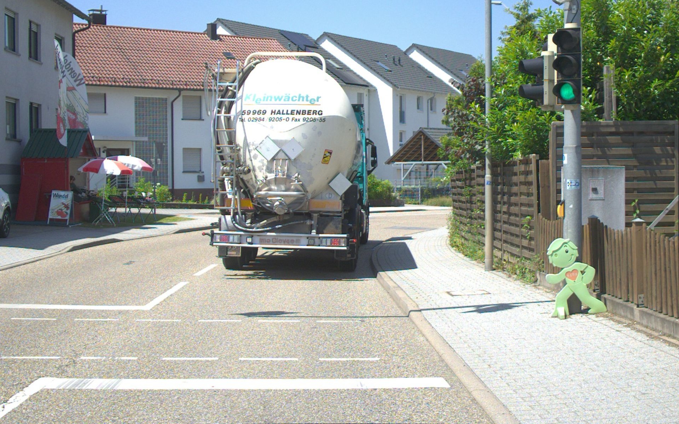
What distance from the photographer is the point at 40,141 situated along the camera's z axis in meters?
40.4

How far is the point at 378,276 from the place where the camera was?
22.0 metres

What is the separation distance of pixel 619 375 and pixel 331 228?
11.2 m

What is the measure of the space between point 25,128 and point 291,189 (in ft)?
71.3

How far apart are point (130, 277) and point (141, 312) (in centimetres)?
554

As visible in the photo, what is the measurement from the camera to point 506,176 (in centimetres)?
2116

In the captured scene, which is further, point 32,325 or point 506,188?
point 506,188

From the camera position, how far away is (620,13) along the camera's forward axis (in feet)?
56.9

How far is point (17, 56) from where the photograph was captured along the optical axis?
37.8 m

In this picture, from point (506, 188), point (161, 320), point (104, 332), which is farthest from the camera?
point (506, 188)

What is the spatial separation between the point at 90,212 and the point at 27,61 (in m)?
5.25

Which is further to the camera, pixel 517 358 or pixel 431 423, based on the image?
pixel 517 358

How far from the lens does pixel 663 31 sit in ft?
54.2

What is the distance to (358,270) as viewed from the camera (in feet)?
73.3

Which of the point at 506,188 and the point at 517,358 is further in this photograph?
the point at 506,188

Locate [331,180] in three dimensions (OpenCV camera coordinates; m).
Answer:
(-0.09, -0.47, 20.40)

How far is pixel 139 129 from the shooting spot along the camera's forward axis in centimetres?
6194

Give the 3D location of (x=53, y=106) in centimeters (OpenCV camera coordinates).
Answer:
(-997, -354, 4253)

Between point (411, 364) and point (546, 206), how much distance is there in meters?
7.00

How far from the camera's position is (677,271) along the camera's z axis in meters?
10.8

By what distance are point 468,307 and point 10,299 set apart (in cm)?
619

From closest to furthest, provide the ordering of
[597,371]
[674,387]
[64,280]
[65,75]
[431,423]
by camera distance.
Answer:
[431,423]
[674,387]
[597,371]
[64,280]
[65,75]

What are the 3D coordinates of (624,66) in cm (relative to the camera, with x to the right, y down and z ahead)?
(406, -199, 1716)
